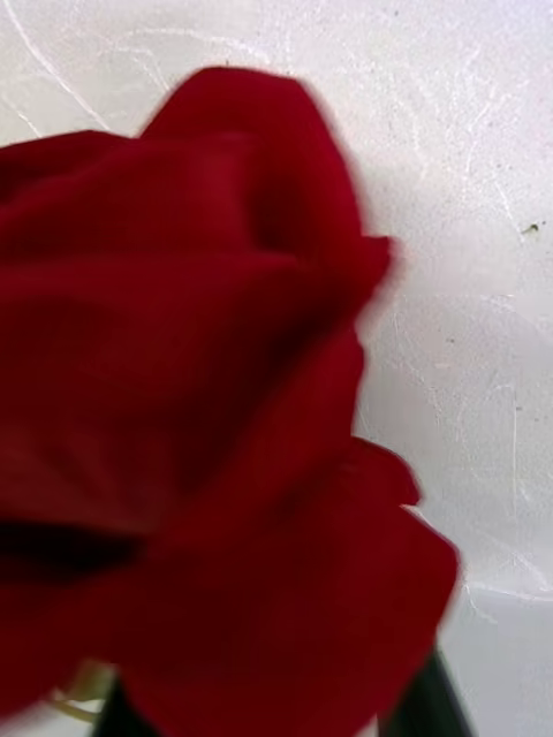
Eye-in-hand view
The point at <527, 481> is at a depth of 86 mm.
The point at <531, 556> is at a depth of 92 mm.
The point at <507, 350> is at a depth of 77 mm.
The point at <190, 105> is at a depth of 71 mm.
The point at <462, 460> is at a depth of 86 mm.
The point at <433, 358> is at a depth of 80 mm.
